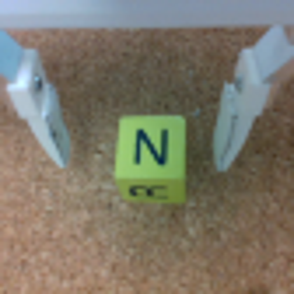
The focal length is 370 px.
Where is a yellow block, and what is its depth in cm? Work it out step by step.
Pixel: (152, 166)
Opposite edges: (117, 159), (183, 159)
Apparent span = 183 - 117 = 66 px
Physical span ≈ 3.2 cm
Distance from the camera = focal length * physical span / apparent span = 370 * 3.2 / 66 = 17.9 cm
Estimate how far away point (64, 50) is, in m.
0.267
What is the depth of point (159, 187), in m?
0.183
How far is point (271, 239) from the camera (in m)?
0.188
